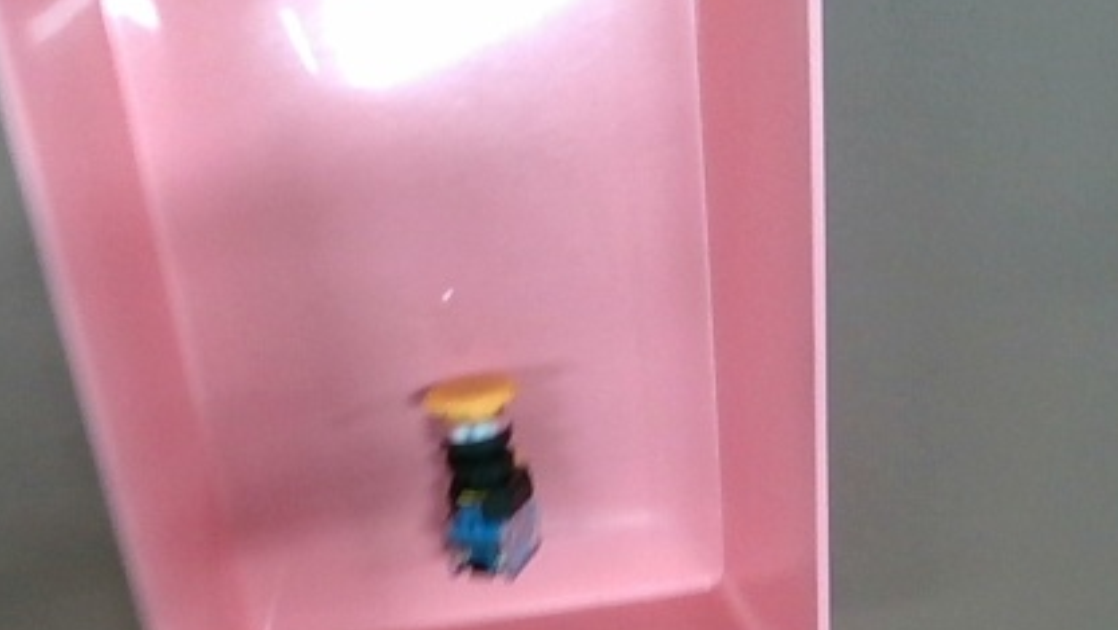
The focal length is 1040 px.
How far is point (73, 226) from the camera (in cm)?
33.5
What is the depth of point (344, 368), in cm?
44.0
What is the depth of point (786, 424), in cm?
37.2
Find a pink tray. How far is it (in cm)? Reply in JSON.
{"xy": [403, 97], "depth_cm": 40.0}
